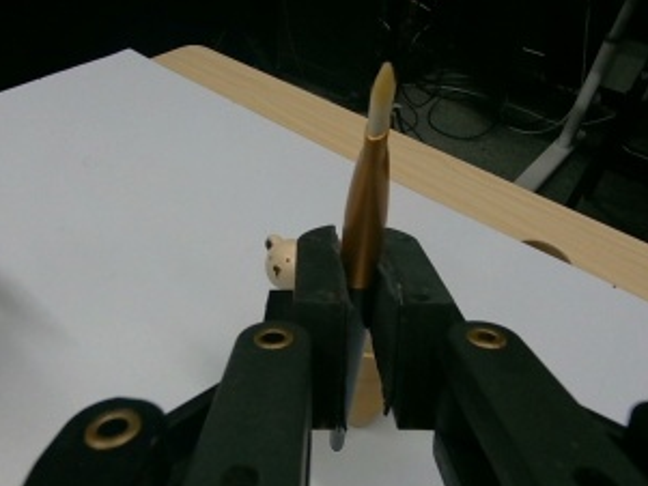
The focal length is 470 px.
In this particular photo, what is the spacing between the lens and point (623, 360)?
299 mm

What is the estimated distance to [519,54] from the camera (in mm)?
1922

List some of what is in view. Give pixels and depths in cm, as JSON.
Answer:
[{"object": "slim gold brush", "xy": [369, 183], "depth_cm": 8.5}]

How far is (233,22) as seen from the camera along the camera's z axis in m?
1.532

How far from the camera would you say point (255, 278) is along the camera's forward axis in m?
0.337

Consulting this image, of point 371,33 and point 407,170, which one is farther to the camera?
point 371,33

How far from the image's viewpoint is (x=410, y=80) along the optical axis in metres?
1.934

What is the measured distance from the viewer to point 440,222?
0.385m

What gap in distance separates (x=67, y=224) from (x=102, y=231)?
0.100ft

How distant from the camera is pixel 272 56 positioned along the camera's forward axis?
1663 millimetres

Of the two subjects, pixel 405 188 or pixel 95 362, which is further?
pixel 405 188

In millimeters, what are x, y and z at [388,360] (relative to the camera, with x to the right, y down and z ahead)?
(11, 20, 80)

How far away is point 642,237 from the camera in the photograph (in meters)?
1.377

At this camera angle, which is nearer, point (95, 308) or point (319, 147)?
point (95, 308)

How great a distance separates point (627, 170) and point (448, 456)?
1.072 m

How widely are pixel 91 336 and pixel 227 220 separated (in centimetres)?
13.3

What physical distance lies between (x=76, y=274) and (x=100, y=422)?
0.317 metres

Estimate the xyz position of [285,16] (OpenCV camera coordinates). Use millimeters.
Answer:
(-132, -773, 1577)
